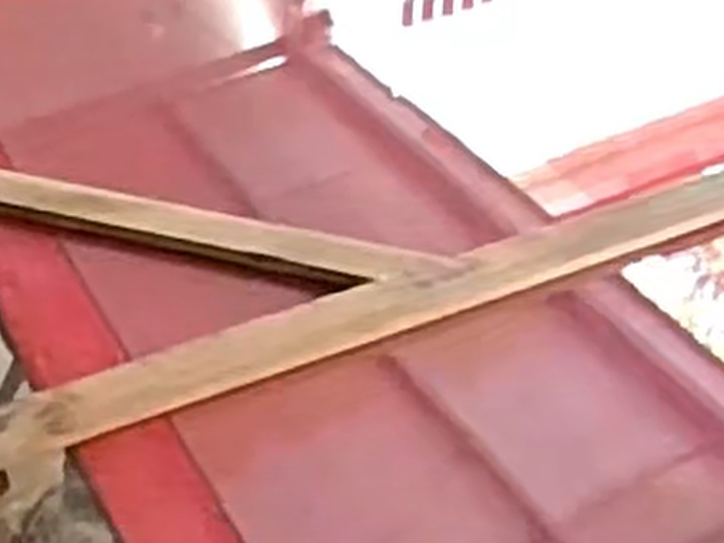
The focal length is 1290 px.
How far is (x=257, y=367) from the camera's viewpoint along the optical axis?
1.132 m

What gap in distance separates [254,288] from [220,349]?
0.194m

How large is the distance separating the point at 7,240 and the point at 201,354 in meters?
0.277

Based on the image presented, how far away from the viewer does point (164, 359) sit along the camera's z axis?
3.616ft

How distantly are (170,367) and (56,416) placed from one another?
0.340 feet

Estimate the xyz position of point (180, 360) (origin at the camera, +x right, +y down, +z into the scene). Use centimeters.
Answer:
(-15.8, 7.7, 111.7)

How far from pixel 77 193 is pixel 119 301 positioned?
124mm

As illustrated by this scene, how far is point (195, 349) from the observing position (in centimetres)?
112.7

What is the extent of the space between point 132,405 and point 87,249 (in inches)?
10.18

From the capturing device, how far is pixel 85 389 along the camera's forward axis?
1.097 m

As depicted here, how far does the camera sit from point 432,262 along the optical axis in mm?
1275

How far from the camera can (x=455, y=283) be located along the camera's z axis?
49.51 inches

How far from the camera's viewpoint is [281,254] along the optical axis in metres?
1.305

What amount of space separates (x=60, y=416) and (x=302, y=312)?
0.245 meters

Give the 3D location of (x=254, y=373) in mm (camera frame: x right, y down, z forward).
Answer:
(-95, 89, 1133)

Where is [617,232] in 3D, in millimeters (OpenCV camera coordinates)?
(256, -40, 1307)

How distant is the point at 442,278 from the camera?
126.0 cm

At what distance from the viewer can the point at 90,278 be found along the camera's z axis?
4.195 ft
